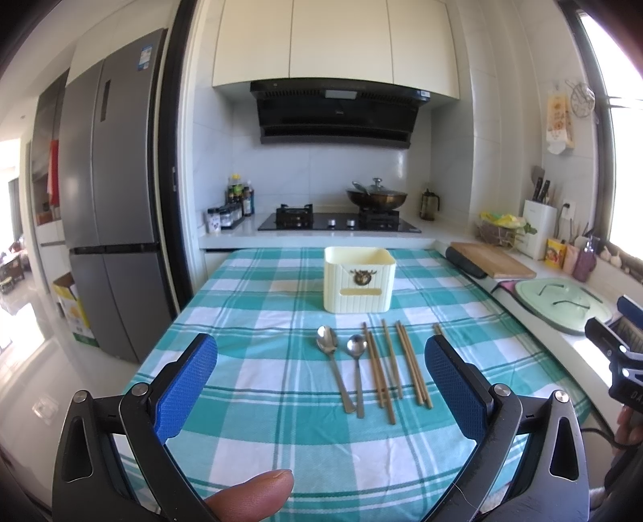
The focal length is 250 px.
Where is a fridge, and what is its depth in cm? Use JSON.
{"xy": [112, 285], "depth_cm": 98.1}
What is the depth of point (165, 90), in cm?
65.4
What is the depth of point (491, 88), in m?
0.79
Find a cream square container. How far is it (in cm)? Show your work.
Pixel: (358, 274)
Edge pixels: (324, 280), (393, 280)
Size in pixels = 393 - 324 = 69 px
Real size ≈ 15.7 cm
Depth = focal length * real size / size in pixels = 250 * 15.7 / 69 = 56.9 cm
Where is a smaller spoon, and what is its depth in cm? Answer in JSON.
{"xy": [356, 347], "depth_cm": 43.8}
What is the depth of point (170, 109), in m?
0.69
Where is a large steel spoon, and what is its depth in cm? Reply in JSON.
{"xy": [326, 339], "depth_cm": 45.6}
